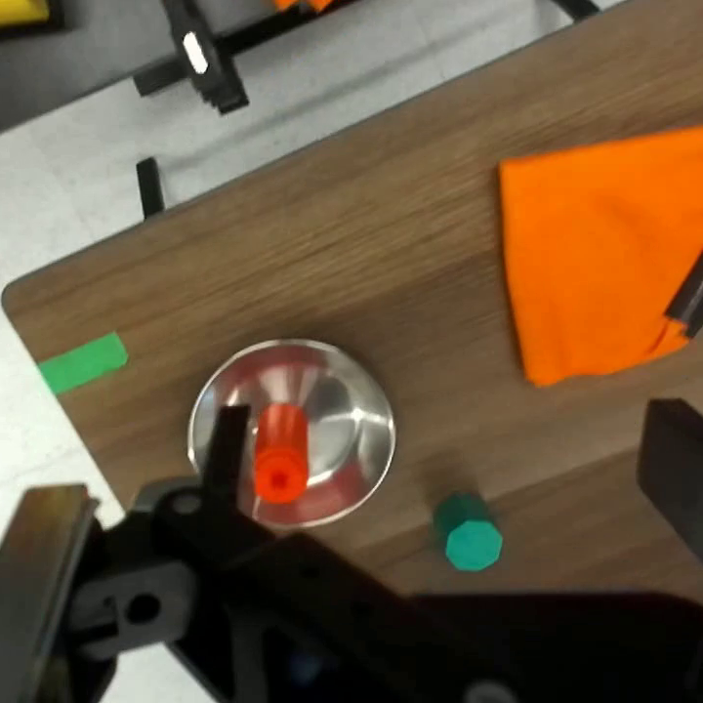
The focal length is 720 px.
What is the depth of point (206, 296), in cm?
47.2
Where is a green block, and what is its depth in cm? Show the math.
Position in the image: (467, 530)
Edge pixels: (449, 498), (485, 568)
Size in pixels = sqrt((485 - 449)^2 + (568 - 498)^2) = 79 px
True size: about 5.3 cm
Depth = focal length * true size / size in pixels = 720 * 5.3 / 79 = 48.3 cm
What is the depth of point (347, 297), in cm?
47.3
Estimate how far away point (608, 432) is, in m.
0.513
